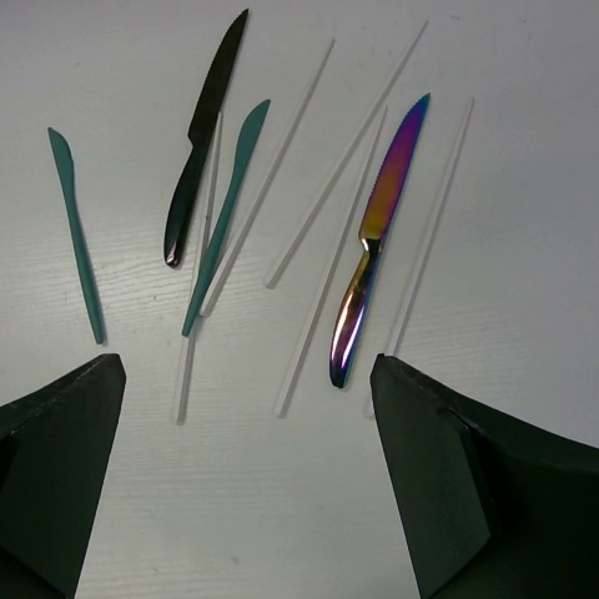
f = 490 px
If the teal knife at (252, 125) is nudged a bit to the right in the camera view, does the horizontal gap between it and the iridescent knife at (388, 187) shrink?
yes

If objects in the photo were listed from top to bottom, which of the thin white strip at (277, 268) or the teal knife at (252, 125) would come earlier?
the teal knife

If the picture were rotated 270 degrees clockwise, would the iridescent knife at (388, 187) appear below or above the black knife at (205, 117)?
above

